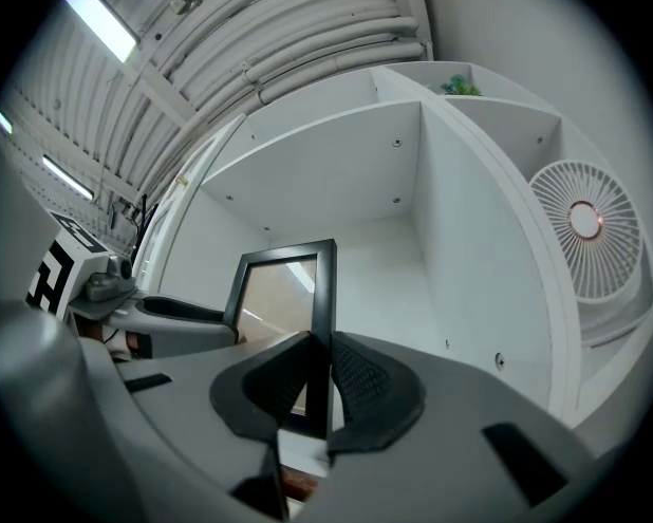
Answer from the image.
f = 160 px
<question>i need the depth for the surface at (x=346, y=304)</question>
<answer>The surface at (x=346, y=304) sits about 32.1 cm away.</answer>
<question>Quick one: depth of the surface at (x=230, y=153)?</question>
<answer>Its depth is about 31.9 cm.</answer>
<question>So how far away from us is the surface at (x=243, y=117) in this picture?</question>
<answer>35.2 cm or so.</answer>
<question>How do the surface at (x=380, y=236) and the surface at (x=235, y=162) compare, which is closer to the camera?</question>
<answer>Going with the surface at (x=235, y=162).</answer>
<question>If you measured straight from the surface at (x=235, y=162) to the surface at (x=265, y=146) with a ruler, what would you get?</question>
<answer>Straight line: 6.5 cm.</answer>
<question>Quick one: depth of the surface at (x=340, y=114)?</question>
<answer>That's 15.5 cm.</answer>
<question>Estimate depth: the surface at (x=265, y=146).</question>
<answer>Looks like 19.0 cm.</answer>
